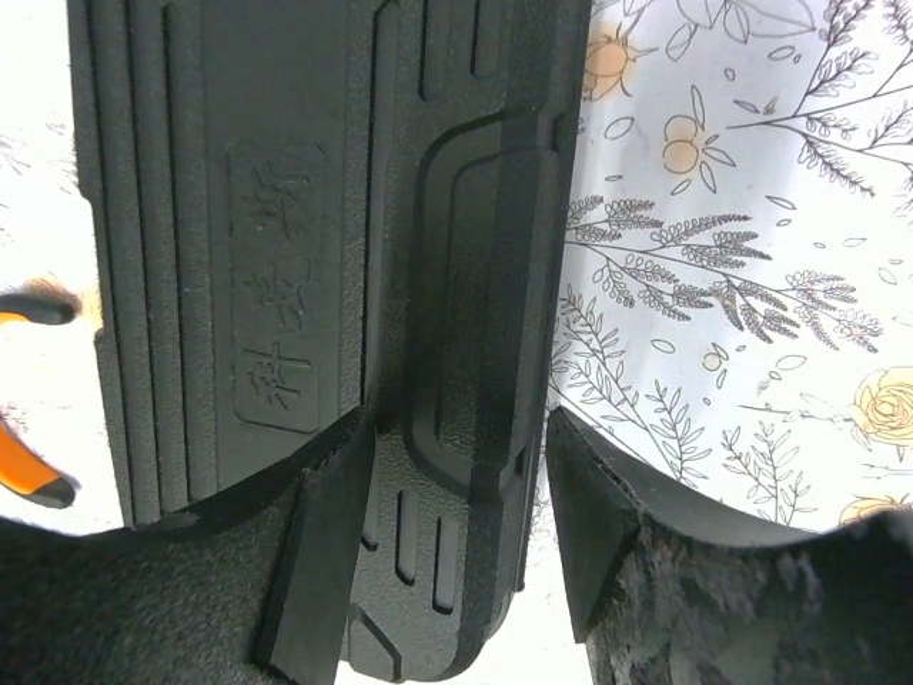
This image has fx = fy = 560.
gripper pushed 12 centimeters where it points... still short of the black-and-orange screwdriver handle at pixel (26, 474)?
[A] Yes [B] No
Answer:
B
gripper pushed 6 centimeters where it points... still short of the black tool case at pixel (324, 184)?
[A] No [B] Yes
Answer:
A
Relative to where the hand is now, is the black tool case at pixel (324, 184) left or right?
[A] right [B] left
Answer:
B
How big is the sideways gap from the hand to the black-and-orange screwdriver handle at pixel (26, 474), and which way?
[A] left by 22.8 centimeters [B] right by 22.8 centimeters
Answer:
A
